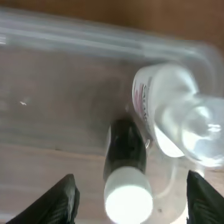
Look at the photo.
Prompt: Give me the fingertip distance to the white cap at pixel column 129, row 200. Give it in m. Format: JSON
Response: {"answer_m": 0.032}

